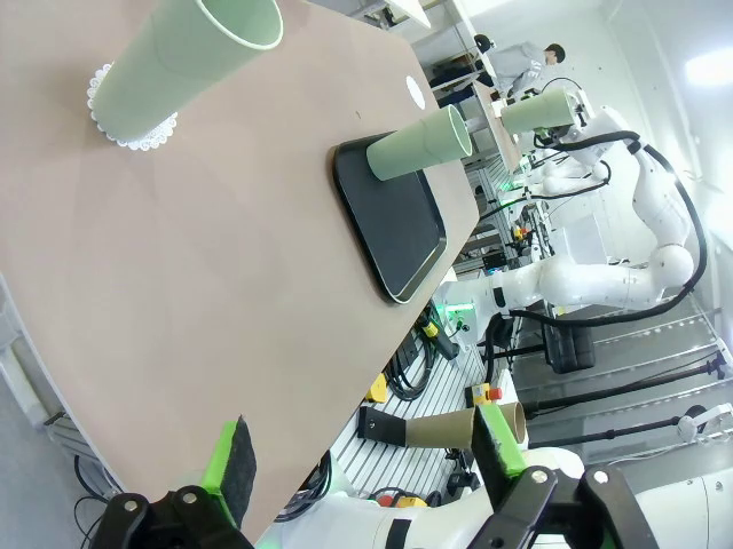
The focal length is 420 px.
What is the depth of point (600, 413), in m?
3.303
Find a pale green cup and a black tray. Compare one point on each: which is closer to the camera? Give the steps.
Pale green cup: at (436, 140), depth ~ 58.3 cm
Black tray: at (395, 216), depth ~ 70.8 cm
Depths: 58.3 < 70.8
Closer: pale green cup
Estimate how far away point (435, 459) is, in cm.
92.8
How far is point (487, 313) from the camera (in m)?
1.145
